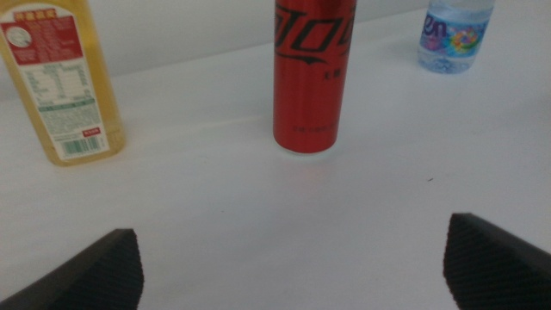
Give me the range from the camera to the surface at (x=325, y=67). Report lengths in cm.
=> 27.3 centimeters
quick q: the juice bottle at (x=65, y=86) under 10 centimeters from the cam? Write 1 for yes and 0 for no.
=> 0
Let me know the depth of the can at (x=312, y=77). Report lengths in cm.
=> 27.7 centimeters
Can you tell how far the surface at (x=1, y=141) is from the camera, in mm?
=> 347 millimeters
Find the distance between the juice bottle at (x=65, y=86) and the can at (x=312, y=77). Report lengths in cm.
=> 17.3 centimeters
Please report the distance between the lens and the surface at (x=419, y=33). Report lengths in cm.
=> 54.0 centimeters
